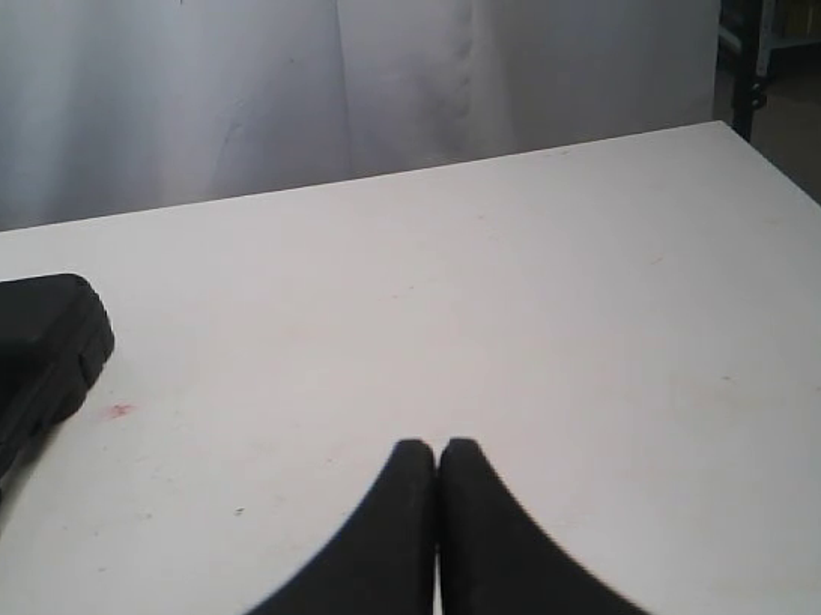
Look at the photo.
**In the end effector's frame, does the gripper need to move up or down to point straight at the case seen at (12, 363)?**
Down

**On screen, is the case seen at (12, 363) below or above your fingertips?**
Above

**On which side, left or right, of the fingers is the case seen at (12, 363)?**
Left

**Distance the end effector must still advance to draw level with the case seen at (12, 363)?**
About 28.4 cm

